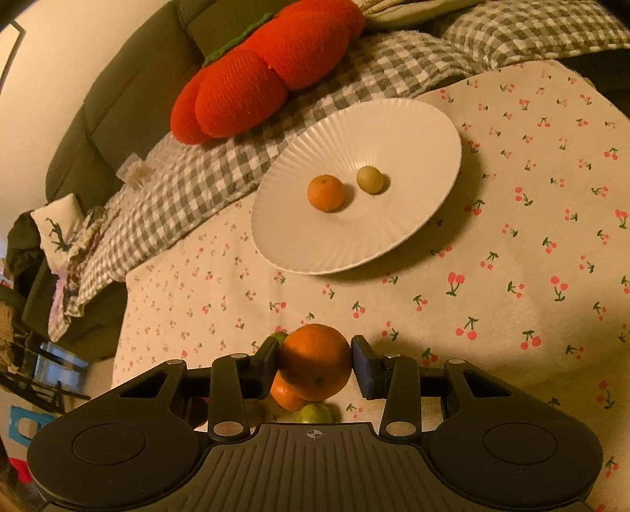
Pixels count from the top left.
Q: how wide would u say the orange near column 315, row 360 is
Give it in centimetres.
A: It's about 3.3 cm across.
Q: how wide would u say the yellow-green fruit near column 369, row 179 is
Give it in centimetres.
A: It's about 2.9 cm across.
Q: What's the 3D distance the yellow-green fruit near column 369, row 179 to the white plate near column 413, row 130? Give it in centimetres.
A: Looks like 6.7 cm.
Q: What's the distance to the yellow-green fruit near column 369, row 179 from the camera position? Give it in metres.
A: I'd estimate 0.256 m.
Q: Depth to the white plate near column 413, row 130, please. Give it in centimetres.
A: It's roughly 24.5 cm from the lens.
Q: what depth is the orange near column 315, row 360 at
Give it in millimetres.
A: Depth: 122 mm.
